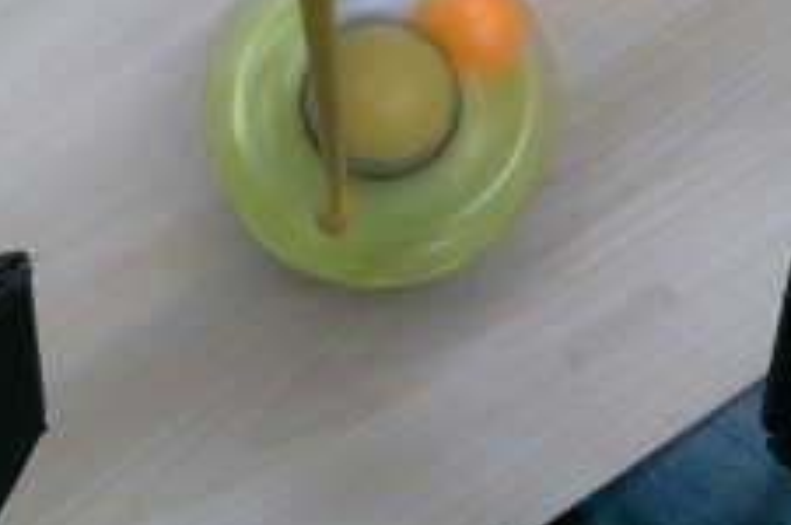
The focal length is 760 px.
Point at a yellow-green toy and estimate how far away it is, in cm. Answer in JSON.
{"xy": [383, 113], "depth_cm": 17.5}
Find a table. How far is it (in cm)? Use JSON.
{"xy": [708, 33], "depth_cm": 23.7}
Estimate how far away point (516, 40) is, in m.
0.18
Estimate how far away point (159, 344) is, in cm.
23.0
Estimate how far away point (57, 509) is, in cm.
22.6
